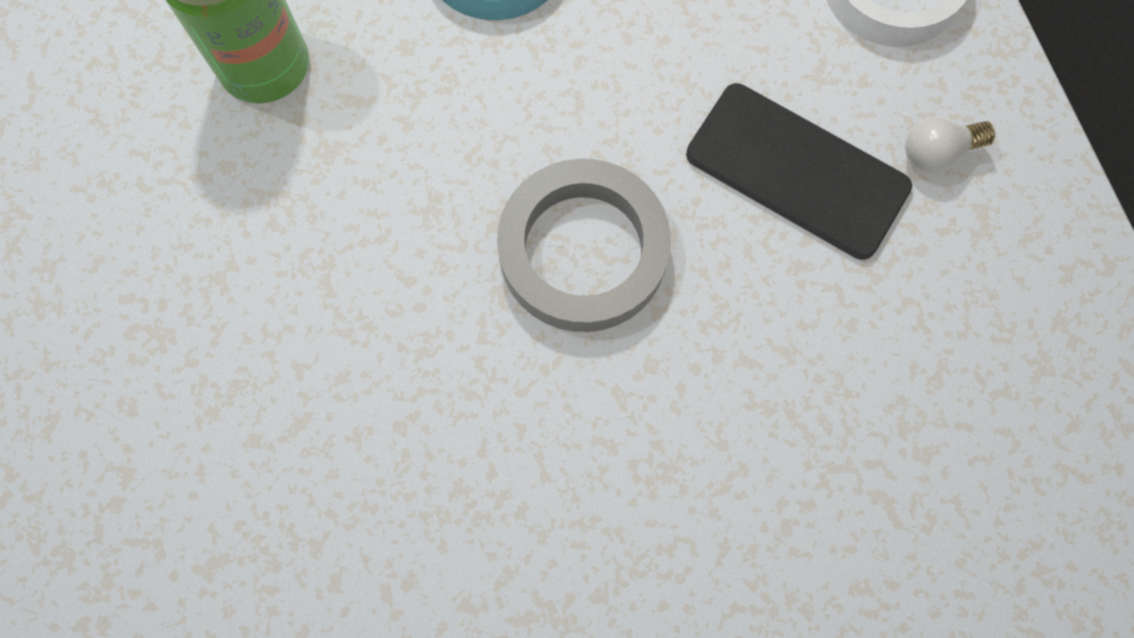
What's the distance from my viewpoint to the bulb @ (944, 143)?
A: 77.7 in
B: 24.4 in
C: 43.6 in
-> B
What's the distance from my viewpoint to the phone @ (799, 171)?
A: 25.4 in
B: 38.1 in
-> A
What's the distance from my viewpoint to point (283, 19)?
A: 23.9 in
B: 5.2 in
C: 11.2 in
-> A
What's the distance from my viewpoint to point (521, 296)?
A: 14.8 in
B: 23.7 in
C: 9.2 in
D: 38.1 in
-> B
